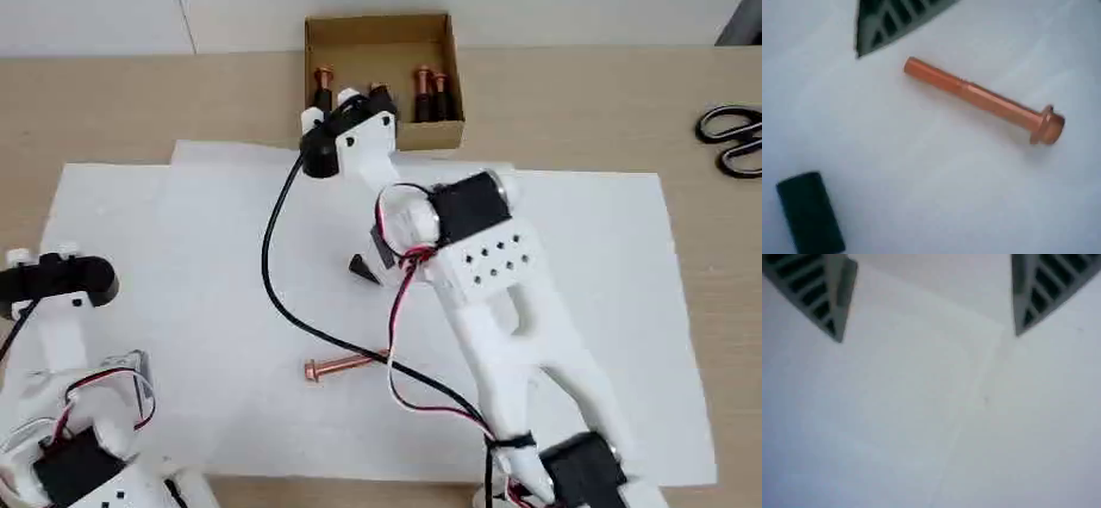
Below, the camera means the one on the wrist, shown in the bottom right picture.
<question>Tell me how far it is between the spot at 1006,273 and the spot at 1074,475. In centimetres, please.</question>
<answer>16.9 centimeters.</answer>
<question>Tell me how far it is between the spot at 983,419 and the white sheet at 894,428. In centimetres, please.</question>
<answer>7.5 centimeters.</answer>
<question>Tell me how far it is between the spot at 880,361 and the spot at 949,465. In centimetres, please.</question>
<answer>10.5 centimeters.</answer>
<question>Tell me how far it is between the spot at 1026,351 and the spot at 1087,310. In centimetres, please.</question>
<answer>5.6 centimeters.</answer>
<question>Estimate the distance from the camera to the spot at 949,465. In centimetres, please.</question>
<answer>19.9 centimeters.</answer>
